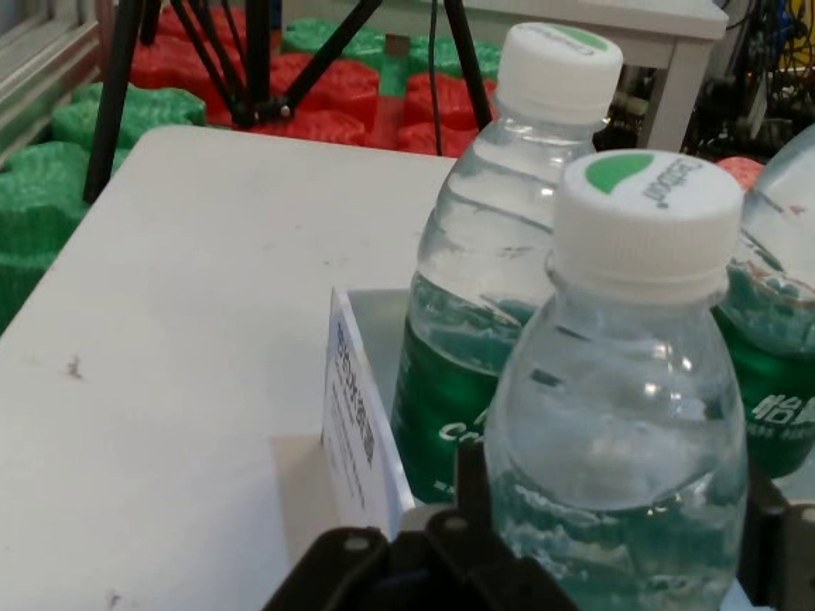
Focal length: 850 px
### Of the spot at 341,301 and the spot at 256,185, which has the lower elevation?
The spot at 256,185

